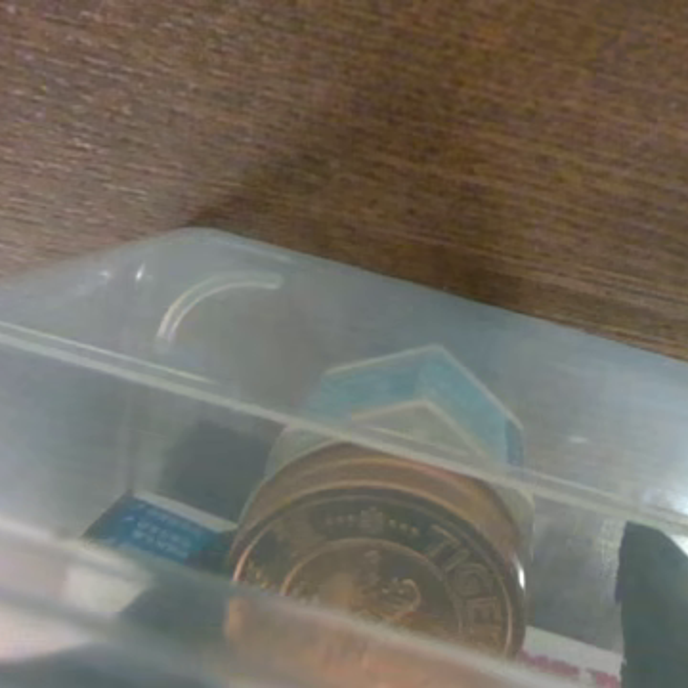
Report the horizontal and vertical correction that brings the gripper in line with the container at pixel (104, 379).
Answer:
left 0.068 m, up 0.006 m
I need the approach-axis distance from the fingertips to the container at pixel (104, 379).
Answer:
around 0.050 m
